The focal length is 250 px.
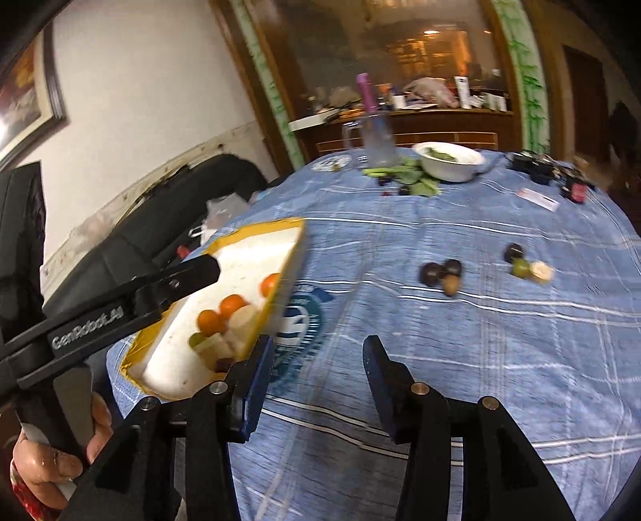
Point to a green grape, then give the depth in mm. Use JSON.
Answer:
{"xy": [195, 340], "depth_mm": 257}

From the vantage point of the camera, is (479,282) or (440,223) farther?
(440,223)

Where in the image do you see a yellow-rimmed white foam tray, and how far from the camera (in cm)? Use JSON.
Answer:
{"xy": [297, 257], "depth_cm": 31.7}

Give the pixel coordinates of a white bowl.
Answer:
[449, 160]

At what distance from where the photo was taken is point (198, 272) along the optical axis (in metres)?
0.119

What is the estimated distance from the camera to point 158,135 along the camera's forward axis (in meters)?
1.018

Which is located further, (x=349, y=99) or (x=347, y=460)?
(x=349, y=99)

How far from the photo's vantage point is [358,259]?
1.023 feet

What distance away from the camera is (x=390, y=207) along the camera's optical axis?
0.380 metres

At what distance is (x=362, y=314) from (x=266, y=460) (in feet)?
0.522

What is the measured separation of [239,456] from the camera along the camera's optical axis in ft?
0.524

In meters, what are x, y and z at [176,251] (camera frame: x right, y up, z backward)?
(-0.643, 0.113, -0.993)

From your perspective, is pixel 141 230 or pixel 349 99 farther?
pixel 349 99

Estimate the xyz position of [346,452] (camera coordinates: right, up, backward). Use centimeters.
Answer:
(2.1, -12.5, -14.2)

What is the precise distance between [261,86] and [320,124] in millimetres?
600

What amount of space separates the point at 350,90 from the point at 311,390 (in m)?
1.511

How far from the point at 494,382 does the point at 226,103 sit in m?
1.922

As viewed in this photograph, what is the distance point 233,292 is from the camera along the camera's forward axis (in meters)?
0.340

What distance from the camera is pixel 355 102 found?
1155 millimetres

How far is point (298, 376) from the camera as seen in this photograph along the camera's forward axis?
204 mm
